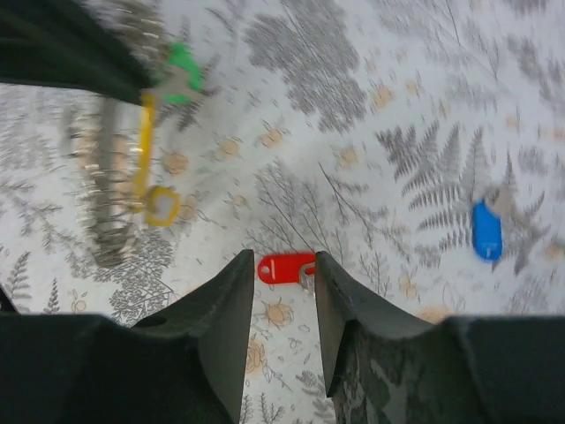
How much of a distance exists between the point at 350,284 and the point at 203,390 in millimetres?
54

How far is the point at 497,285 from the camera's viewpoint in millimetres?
265

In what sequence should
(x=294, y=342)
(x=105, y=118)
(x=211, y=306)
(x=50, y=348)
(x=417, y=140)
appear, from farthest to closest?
(x=417, y=140) > (x=294, y=342) > (x=105, y=118) > (x=211, y=306) > (x=50, y=348)

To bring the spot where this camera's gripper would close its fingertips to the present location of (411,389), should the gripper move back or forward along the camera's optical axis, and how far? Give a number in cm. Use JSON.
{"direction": "back", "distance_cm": 10.5}

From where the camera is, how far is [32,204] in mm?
256

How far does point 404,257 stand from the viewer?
26.5cm

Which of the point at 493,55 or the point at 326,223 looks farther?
the point at 493,55

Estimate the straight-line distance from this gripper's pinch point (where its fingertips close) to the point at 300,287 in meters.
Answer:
0.115

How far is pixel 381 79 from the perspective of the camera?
0.280m

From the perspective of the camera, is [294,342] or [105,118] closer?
[105,118]

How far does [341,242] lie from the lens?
26.4 centimetres

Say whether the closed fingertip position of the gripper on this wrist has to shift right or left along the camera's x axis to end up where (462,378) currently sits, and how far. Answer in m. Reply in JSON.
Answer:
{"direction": "right", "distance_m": 0.017}

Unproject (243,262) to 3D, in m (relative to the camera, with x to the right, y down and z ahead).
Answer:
(-0.015, 0.017, 0.126)

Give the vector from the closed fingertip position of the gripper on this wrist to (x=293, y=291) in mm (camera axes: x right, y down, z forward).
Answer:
(7, 38, 109)

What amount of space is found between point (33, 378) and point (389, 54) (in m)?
0.311

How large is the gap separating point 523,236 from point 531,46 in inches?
6.37

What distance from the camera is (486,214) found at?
0.266m

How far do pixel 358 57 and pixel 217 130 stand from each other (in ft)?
0.425

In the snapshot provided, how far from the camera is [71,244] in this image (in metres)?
0.255

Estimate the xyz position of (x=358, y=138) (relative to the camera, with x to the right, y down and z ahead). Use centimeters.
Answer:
(5.8, -6.1, 27.3)

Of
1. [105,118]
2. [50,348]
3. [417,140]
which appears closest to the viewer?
[50,348]

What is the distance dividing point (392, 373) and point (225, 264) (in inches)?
8.53

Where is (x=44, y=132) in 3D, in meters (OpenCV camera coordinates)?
(-0.185, -0.064, 0.263)

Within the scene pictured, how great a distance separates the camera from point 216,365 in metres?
0.071

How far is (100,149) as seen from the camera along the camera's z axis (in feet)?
0.475

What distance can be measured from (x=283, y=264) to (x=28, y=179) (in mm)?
203

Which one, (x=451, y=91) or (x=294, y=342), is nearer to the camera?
(x=294, y=342)
